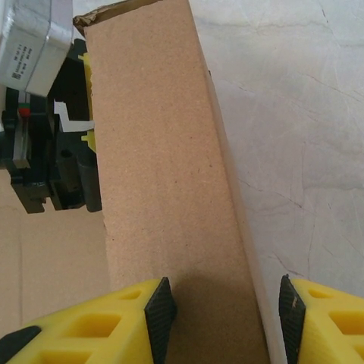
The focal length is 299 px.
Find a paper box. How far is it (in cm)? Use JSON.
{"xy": [163, 175], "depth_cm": 10.9}
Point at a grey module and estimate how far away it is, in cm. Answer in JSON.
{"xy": [42, 20], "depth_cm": 12.3}
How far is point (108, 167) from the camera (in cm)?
11.4
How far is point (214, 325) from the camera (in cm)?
9.2
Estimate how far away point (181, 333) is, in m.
0.093
